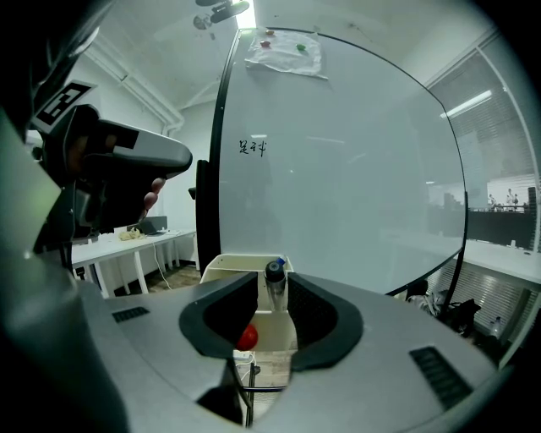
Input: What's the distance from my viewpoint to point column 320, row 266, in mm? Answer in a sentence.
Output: Point column 320, row 266 lies at roughly 225 mm from the camera.
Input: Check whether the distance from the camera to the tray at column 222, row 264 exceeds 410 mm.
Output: no
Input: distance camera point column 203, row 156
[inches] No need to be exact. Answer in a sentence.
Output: The distance between the lens and point column 203, row 156 is 84 in.
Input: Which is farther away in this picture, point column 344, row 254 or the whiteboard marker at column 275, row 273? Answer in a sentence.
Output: Between point column 344, row 254 and the whiteboard marker at column 275, row 273, the more distant from the lens is point column 344, row 254.
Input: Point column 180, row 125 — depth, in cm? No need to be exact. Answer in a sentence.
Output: In this image, the depth of point column 180, row 125 is roughly 192 cm.
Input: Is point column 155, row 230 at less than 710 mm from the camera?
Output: no
